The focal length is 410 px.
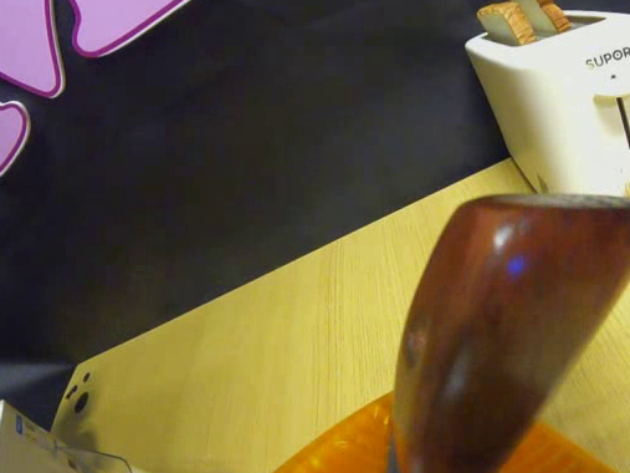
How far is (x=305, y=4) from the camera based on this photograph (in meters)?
0.279

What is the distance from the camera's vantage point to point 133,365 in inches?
20.33

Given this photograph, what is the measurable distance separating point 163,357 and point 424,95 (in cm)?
46.9

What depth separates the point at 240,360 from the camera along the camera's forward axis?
384mm

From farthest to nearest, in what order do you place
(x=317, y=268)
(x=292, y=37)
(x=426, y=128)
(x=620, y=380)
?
(x=317, y=268) > (x=426, y=128) > (x=292, y=37) > (x=620, y=380)

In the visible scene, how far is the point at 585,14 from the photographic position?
0.214 metres

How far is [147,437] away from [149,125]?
0.365m

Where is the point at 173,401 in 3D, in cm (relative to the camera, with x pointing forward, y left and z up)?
(39.5, 17.1, -20.3)

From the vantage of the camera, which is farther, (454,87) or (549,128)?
(454,87)

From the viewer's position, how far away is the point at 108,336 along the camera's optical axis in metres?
0.572

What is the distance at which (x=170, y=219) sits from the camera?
16.47 inches

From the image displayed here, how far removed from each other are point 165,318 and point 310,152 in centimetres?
34.9

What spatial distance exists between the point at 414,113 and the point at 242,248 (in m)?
0.251

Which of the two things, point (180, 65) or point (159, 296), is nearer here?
point (180, 65)

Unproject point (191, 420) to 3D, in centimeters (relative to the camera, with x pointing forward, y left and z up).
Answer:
(35.2, 13.7, -20.4)

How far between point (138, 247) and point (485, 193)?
0.393 m

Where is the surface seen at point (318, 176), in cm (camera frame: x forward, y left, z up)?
(39.9, -0.2, 6.8)

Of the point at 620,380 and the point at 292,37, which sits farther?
the point at 292,37

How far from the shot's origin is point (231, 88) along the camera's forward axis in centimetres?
32.7

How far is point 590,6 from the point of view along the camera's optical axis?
0.266m

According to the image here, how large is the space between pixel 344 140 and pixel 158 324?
405 millimetres

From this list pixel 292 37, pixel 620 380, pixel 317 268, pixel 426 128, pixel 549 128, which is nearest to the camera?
pixel 620 380

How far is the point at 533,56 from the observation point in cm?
18.5
